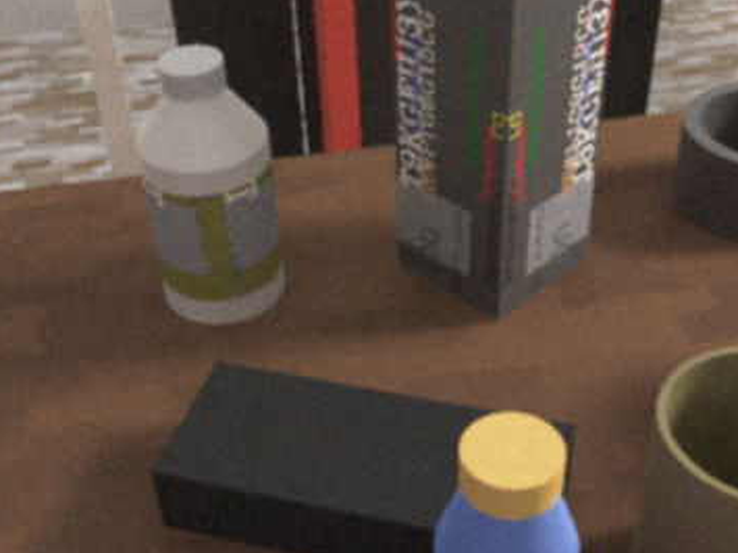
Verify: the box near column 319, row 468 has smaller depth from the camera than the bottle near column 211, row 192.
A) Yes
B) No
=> A
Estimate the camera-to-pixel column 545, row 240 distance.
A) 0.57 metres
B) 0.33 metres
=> A
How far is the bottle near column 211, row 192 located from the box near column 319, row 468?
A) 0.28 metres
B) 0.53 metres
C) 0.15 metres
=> C
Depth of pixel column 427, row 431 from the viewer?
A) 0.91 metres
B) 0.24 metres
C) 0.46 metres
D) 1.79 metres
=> C
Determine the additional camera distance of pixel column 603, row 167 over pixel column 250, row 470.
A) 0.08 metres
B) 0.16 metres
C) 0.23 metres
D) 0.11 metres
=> C
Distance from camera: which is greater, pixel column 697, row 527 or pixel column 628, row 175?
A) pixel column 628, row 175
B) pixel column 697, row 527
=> A
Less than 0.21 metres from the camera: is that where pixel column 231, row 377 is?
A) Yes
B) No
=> B
